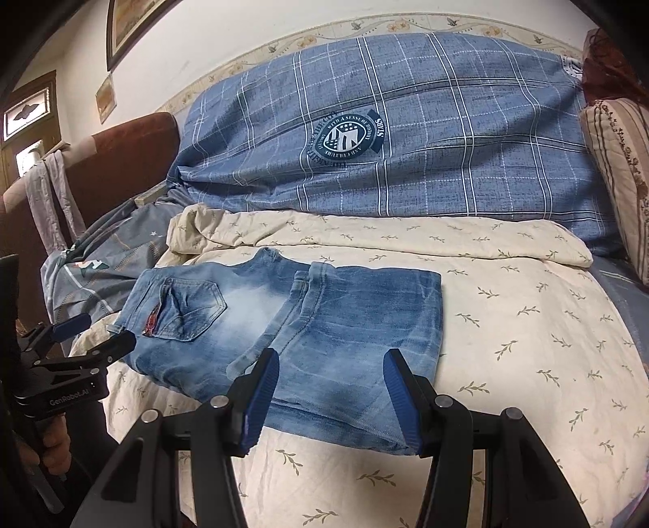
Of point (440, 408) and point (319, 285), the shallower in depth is point (440, 408).
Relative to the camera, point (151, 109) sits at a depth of seventy-nine centimetres.
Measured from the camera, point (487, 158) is thirty-three centimetres away.
